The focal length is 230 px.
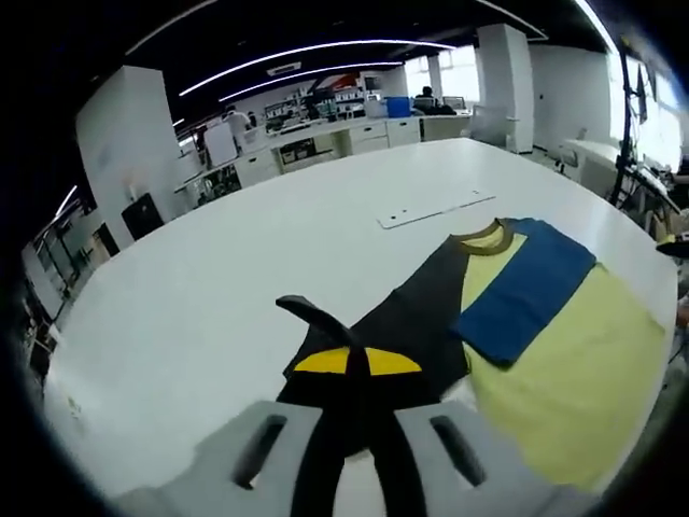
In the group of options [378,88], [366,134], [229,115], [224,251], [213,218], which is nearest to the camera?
[224,251]

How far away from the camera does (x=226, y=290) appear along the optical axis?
1.160ft

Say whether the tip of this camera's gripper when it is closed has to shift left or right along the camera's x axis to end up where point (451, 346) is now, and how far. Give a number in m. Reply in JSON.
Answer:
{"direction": "right", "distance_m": 0.105}

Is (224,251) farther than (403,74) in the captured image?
No

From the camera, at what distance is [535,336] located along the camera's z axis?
184mm

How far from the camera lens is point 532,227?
0.333 m

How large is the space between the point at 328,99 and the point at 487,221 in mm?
6048

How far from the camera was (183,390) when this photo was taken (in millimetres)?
199

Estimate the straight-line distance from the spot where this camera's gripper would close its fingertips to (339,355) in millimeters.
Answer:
24

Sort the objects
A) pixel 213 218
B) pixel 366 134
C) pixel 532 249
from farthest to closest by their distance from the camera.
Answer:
pixel 366 134, pixel 213 218, pixel 532 249

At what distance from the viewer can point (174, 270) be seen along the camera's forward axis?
0.444 meters

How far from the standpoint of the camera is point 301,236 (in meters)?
0.448

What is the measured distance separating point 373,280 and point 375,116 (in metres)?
2.871

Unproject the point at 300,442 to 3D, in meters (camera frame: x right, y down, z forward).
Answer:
(-0.015, 0.053, 0.046)

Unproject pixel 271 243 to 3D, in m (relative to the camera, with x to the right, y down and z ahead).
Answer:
(-0.169, -0.020, 0.447)

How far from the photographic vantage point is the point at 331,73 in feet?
16.349

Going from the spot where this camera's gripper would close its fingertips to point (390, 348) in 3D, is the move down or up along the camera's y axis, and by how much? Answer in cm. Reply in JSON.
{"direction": "down", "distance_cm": 5.0}

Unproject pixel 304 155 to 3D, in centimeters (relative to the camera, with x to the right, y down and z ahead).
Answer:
(-105.0, -205.4, 438.5)

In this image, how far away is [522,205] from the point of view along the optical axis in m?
0.409

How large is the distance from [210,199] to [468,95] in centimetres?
573.5

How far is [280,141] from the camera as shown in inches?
79.58

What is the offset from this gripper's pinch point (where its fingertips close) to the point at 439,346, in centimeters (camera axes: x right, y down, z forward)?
(9.3, 4.7, 9.0)

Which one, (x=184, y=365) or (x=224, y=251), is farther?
(x=224, y=251)

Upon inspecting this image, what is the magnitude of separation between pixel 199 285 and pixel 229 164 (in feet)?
6.171

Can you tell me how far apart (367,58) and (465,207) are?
7.046 m

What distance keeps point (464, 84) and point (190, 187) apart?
19.641 feet

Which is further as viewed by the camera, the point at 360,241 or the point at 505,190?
the point at 505,190
